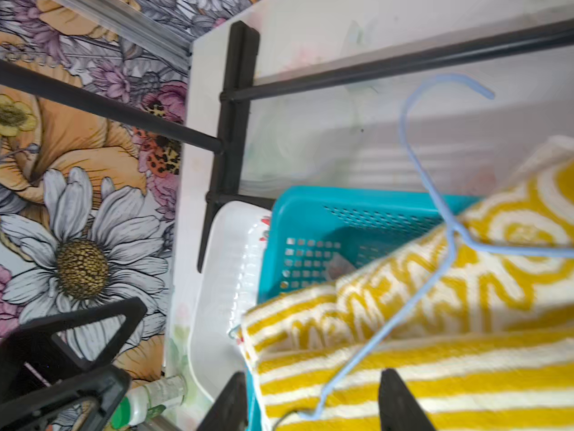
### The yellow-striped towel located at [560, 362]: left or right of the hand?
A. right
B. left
A.

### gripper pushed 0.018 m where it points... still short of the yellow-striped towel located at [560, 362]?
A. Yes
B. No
A.

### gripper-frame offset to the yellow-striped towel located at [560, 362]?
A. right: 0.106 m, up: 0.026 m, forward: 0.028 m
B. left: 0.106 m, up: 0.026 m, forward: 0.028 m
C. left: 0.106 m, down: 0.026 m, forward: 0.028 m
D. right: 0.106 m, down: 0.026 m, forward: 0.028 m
D.

